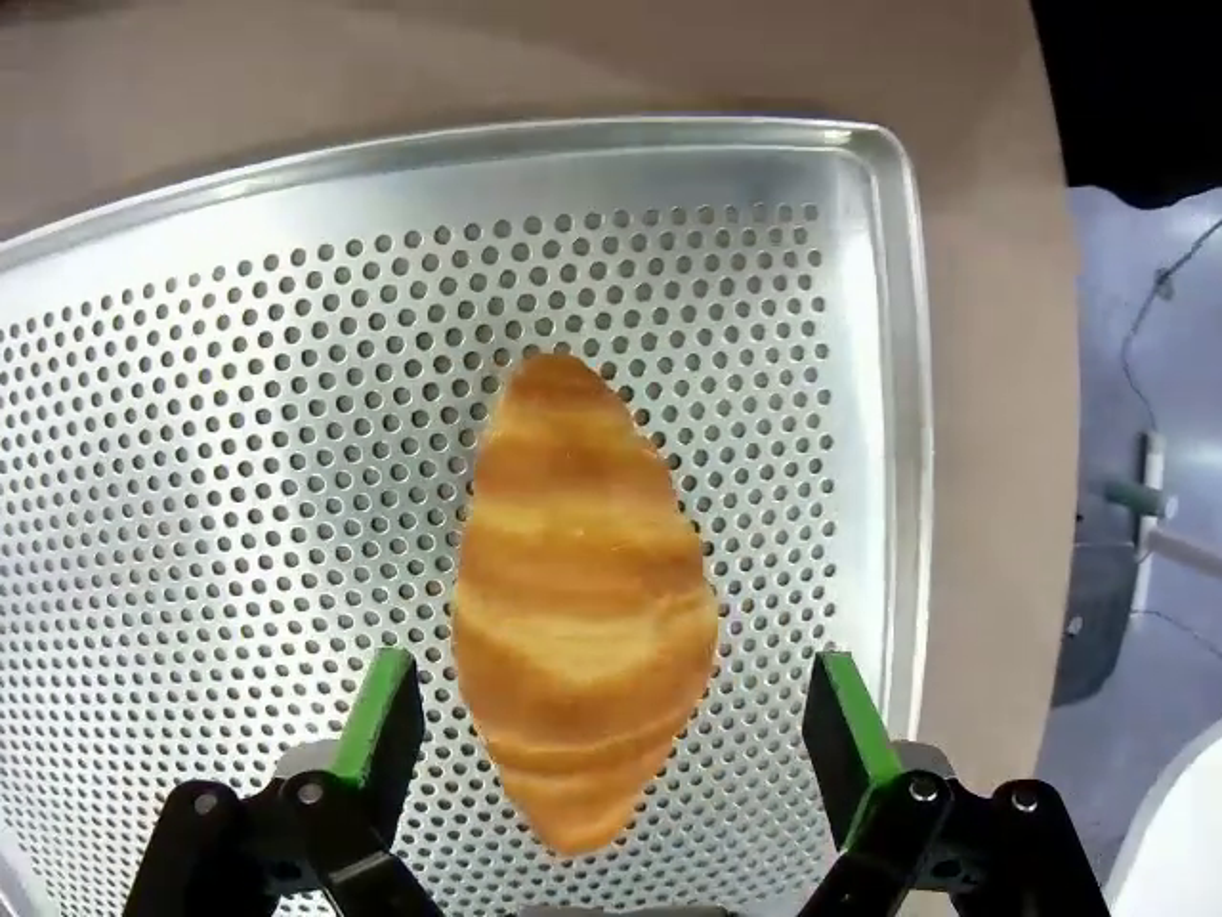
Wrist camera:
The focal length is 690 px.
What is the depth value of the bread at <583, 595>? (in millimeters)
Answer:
153
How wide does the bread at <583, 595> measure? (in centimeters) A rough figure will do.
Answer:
7
